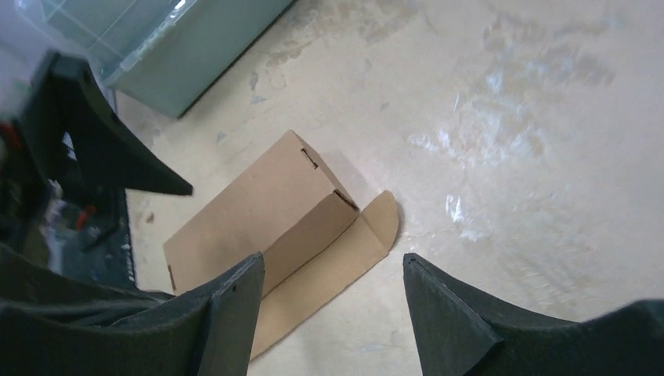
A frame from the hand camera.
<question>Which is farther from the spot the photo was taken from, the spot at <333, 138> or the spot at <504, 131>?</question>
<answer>the spot at <333, 138></answer>
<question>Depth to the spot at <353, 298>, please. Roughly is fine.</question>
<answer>roughly 29 cm</answer>
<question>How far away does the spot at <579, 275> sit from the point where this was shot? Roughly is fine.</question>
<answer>roughly 23 cm</answer>
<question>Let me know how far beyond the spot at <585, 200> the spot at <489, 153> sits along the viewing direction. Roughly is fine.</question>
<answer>roughly 4 cm</answer>
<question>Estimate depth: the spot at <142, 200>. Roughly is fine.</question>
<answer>roughly 48 cm</answer>
